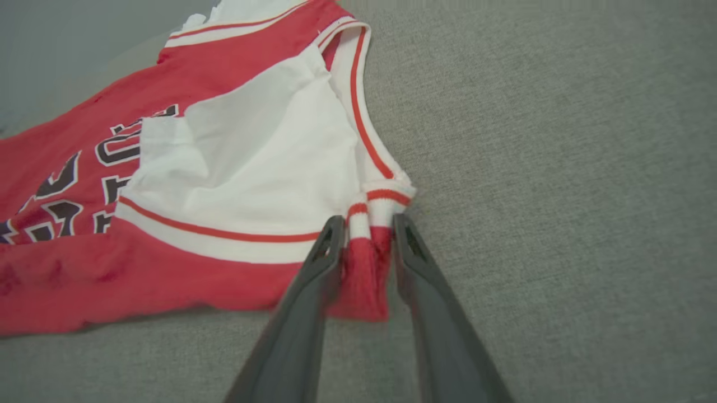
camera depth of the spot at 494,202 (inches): 4.7
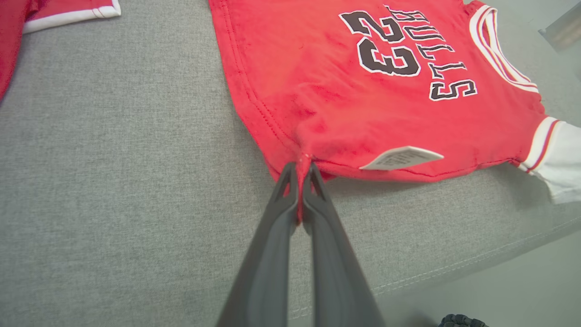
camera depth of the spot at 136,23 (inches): 7.7
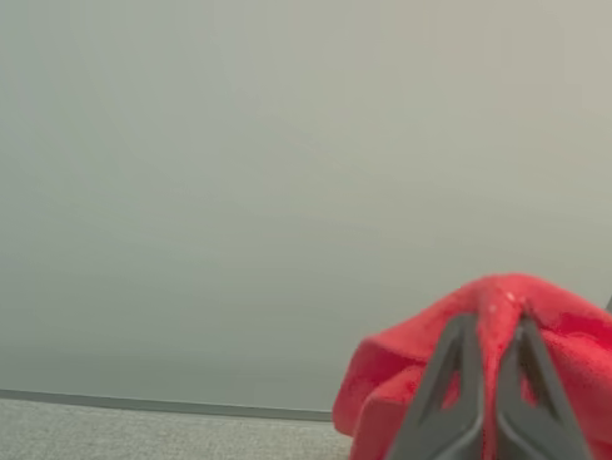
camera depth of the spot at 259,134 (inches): 18.3
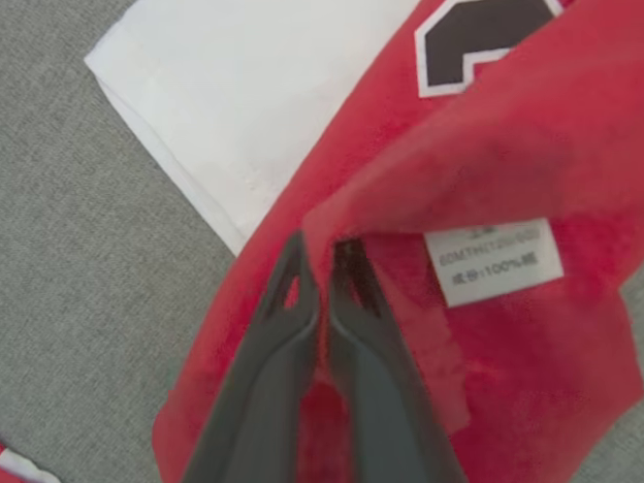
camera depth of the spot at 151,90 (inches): 6.2
